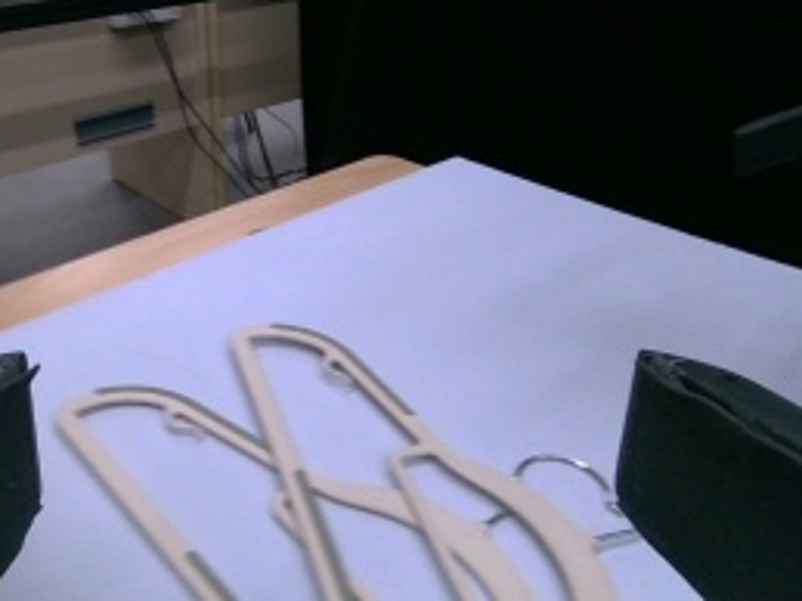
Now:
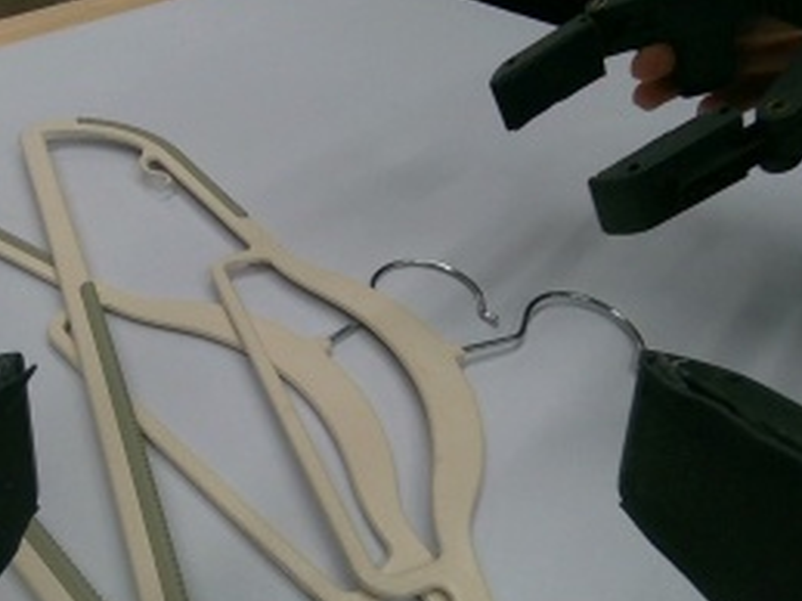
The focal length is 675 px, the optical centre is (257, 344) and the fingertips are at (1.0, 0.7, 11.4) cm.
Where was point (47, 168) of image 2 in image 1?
[256, 369]
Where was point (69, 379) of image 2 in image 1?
[294, 548]
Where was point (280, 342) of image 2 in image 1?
[449, 524]
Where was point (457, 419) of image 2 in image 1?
[595, 597]
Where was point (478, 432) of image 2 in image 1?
out of view
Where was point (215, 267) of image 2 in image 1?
[392, 458]
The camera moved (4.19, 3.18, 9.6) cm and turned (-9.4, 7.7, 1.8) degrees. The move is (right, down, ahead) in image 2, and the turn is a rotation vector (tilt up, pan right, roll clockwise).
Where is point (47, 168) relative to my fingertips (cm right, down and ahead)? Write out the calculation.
In image 1: (256, 369)
Lens distortion: small
With the camera's turn undone = (256, 369) rotated by (9.4, -7.7, -1.8) degrees = (163, 259)
Shift in x = 163 − 47 = 116 px
Pixels from centre = 163 − 257 = -94 px
Depth = (focal length × move right − pixels from centre × move ahead) / shift = (675 × 4.19 − (-94) × 9.6) / 116 = (2828.25 − (-902.4)) / 116 = 3730.65 / 116 = 32.2 cm
Right of the camera = (x − centre x) × depth / focal length = (47 − 257) × 32.2 / 675 = -10.0 cm
Down from the camera = (y − centre y) × depth / focal length = (168 − 344) × 32.2 / 675 = -8.4 cm
Offset = (right, down, depth) − fingertips = (-10.0, -8.4, 32.2) − (1.0, 0.7, 11.4) = (-11.0, -9.1, 20.8) cm
Between the fingers? no
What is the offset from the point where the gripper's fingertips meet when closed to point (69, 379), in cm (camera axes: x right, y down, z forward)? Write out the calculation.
In image 1: (294, 548)
Lens distortion: small
With the camera's turn undone = (294, 548) rotated by (9.4, -7.7, -1.8) degrees = (208, 432)
Shift in x = 208 − 69 = 139 px
Pixels from centre = 208 − 257 = -49 px
Depth = (focal length × move right − pixels from centre × move ahead) / shift = (675 × 4.19 − (-49) × 9.6) / 139 = (2828.25 − (-470.4)) / 139 = 3298.65 / 139 = 23.7 cm
Right of the camera = (x − centre x) × depth / focal length = (69 − 257) × 23.7 / 675 = -6.6 cm
Down from the camera = (y − centre y) × depth / focal length = (379 − 344) × 23.7 / 675 = 1.2 cm
Offset = (right, down, depth) − fingertips = (-6.6, 1.2, 23.7) − (1.0, 0.7, 11.4) = (-7.6, 0.5, 12.3) cm
Between the fingers? no
